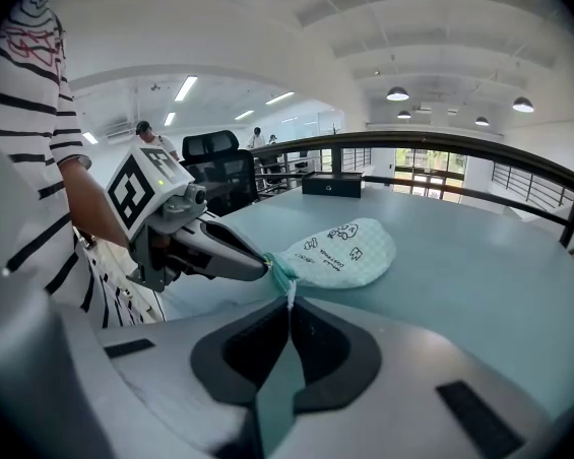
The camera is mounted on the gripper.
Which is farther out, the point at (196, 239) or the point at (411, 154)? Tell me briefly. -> It would be the point at (411, 154).
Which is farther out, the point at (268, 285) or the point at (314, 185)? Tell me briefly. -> It would be the point at (314, 185).
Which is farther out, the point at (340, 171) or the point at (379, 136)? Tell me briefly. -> It would be the point at (340, 171).
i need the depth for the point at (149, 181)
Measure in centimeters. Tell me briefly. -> It's 10.8cm away.
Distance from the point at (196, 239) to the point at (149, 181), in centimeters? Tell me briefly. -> Roughly 7.1cm in a straight line.
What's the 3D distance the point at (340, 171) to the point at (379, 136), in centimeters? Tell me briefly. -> Around 29.1cm.
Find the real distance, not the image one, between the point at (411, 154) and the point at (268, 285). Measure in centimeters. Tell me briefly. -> 630.5cm or so.
